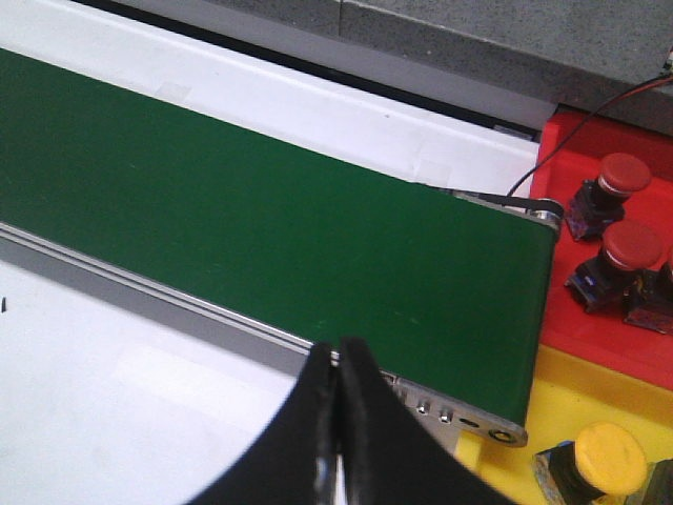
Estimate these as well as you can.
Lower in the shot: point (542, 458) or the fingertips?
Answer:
Point (542, 458)
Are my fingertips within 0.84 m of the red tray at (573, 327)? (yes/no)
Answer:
Yes
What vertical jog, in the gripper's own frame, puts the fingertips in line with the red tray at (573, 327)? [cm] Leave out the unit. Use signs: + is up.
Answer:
-13.4
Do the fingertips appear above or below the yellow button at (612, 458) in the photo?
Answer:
Above
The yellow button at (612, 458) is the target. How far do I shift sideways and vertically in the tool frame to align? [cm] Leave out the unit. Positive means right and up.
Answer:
14.5, -13.5
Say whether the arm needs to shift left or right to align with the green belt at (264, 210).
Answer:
left
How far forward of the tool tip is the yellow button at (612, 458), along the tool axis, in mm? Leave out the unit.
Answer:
123
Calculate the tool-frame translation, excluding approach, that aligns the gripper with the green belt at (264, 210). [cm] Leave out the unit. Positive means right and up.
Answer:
-5.3, -3.8
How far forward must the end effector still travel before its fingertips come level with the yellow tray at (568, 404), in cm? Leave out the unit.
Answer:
20.9
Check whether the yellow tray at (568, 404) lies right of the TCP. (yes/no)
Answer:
Yes
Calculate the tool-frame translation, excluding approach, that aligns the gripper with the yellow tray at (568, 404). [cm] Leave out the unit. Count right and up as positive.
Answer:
16.2, -16.7
